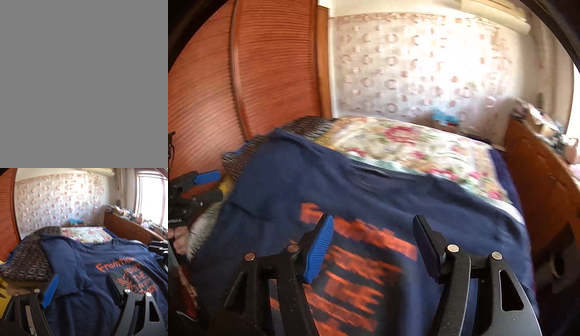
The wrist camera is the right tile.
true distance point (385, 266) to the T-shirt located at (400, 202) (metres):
0.12
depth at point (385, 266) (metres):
0.17
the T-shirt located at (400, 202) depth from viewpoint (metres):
0.28
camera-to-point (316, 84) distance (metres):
1.12
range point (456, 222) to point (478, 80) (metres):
1.93
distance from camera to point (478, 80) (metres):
1.30
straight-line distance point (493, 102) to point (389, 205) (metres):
2.01
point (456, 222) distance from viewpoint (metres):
0.23
